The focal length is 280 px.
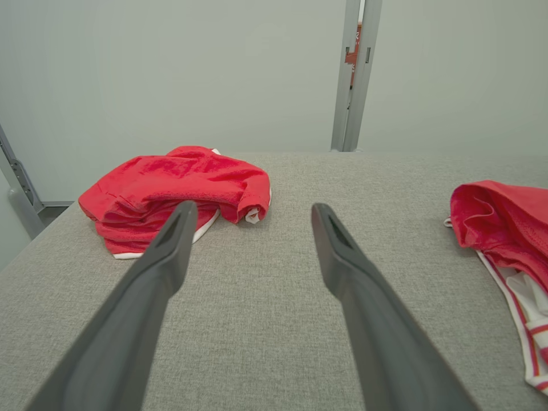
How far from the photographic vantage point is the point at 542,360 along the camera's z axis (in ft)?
0.636

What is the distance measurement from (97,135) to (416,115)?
2.923 ft

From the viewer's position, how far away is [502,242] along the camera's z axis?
0.252 metres

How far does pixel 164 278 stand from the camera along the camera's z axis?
0.075 m

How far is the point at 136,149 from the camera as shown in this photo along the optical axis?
785 millimetres

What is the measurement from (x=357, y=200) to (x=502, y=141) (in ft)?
2.371

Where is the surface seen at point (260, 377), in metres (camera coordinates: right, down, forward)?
(-0.009, 0.114, 0.185)

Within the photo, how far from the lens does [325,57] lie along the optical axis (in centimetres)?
67.7

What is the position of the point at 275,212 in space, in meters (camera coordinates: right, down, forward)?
(0.001, 0.008, 0.318)

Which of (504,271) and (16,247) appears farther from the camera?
(16,247)

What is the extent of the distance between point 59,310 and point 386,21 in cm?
79.6

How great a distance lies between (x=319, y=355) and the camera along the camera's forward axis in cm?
19.7

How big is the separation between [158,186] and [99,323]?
0.218 meters

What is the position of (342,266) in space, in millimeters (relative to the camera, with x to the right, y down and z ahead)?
(19, 17, 82)

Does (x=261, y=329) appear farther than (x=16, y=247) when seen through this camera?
No

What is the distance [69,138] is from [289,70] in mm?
665

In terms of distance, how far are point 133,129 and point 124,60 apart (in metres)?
0.181

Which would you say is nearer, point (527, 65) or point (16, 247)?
point (16, 247)

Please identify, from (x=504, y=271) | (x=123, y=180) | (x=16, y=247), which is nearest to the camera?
(x=504, y=271)

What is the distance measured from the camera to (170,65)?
2.197ft

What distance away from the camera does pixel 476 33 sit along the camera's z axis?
0.655 m

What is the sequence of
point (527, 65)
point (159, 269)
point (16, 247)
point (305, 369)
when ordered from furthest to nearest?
point (527, 65) > point (16, 247) > point (305, 369) > point (159, 269)

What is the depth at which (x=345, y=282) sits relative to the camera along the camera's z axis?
81 millimetres
